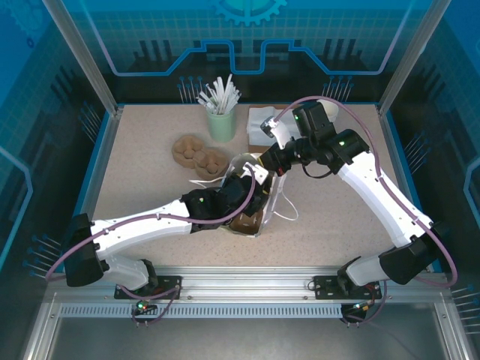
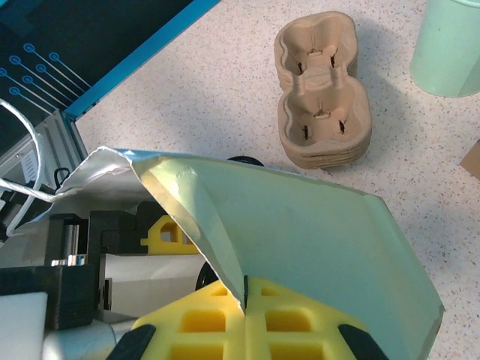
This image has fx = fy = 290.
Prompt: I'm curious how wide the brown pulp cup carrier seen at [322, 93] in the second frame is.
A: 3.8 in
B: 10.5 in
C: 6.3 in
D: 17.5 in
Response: A

